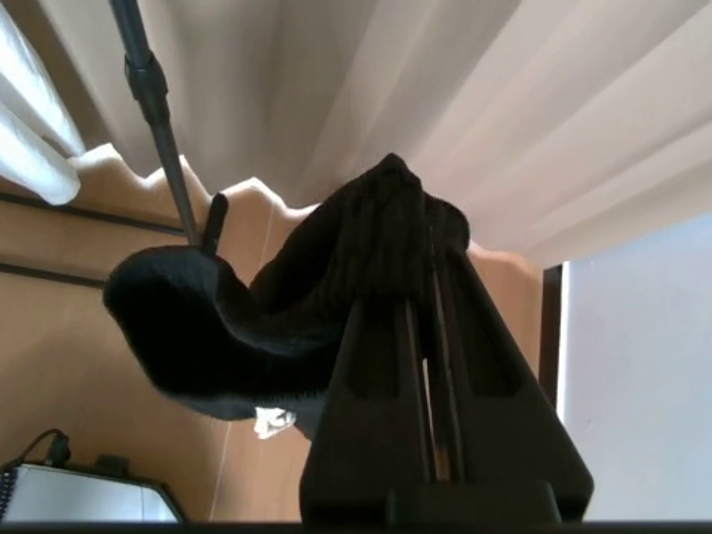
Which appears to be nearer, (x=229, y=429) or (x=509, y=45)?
(x=509, y=45)

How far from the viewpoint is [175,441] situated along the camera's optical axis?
110.2 cm

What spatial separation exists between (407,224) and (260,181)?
1200 mm

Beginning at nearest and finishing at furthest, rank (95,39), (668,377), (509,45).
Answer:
(509,45) < (95,39) < (668,377)

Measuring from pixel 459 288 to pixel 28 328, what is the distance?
1.24 m

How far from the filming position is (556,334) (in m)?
1.34

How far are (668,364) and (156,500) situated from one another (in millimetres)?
1042

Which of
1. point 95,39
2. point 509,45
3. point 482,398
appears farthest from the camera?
point 95,39

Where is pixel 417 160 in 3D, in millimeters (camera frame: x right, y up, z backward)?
(118, 204, -915)

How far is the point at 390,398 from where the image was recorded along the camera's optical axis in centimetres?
8.4

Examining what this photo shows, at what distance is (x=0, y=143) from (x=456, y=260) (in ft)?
2.54

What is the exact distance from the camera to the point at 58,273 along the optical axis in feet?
3.67

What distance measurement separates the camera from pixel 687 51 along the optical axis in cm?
59.7

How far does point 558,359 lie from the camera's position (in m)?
1.31

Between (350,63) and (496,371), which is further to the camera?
(350,63)

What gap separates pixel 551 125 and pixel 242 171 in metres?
0.73

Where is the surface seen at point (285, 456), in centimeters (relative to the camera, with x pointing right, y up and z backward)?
(-16.7, -45.0, -115.0)

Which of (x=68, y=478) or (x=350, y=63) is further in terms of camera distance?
(x=68, y=478)

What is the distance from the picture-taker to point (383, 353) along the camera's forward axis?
0.09 meters

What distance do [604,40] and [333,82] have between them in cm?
38.3

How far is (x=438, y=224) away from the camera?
123 mm

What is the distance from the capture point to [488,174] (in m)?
1.00

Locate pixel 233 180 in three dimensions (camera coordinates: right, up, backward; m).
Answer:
(-0.306, 0.219, -1.216)
